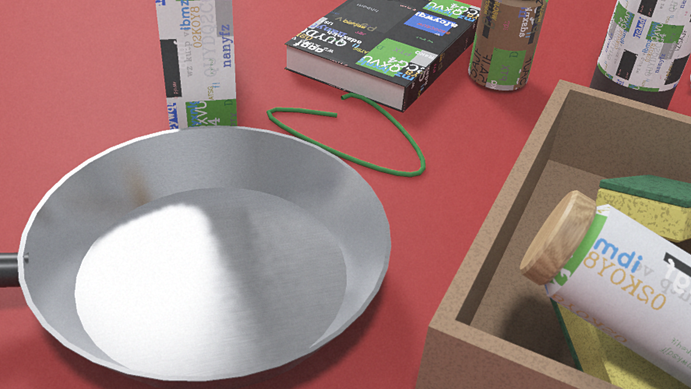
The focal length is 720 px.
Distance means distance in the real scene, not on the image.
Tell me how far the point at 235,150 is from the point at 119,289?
146 millimetres

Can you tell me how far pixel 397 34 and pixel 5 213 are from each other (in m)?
0.408

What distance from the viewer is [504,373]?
0.384 m

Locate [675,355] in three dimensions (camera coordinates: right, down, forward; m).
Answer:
(0.168, 0.082, 0.367)

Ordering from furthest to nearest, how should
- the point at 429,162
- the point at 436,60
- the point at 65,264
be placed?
the point at 436,60
the point at 429,162
the point at 65,264

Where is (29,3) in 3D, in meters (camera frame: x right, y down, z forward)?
(-0.352, -0.212, 0.805)

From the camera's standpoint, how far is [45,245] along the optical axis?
0.478 metres

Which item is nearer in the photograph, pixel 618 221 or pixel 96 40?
pixel 618 221

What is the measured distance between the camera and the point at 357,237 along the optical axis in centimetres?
51.8

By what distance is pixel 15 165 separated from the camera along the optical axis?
58.8 cm

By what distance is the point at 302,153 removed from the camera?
0.562 meters

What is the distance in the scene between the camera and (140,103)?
0.668m

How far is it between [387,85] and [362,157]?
0.090m

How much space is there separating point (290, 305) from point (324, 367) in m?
0.052

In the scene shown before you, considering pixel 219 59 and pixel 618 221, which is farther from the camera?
pixel 219 59

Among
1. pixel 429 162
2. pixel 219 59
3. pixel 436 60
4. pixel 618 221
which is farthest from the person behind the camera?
pixel 436 60

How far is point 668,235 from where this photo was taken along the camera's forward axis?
0.486 m

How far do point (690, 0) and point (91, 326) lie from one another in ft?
1.755

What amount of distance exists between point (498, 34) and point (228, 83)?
26.5 centimetres

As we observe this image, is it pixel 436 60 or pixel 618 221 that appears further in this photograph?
pixel 436 60

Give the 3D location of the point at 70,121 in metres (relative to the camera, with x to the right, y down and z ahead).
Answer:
(-0.243, -0.065, 0.640)

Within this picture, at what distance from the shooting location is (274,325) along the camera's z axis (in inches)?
18.66

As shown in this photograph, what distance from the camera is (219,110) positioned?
593 millimetres
